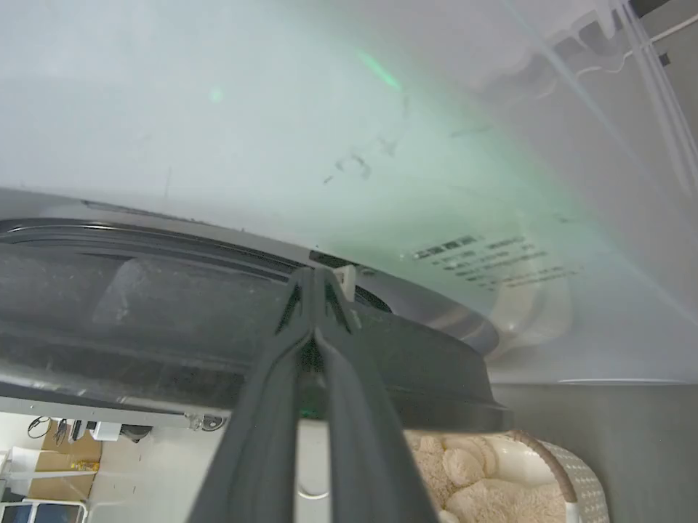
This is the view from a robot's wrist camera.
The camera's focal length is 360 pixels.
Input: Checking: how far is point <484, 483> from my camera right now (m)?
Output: Its depth is about 0.488m.
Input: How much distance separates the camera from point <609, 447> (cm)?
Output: The camera is 46.4cm from point <609, 447>.
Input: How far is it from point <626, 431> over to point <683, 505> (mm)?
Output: Straight line: 85mm.
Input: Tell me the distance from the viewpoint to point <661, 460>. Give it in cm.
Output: 42.6cm or so.
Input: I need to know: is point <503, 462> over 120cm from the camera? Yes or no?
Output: no
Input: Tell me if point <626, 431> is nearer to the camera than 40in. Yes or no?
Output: yes
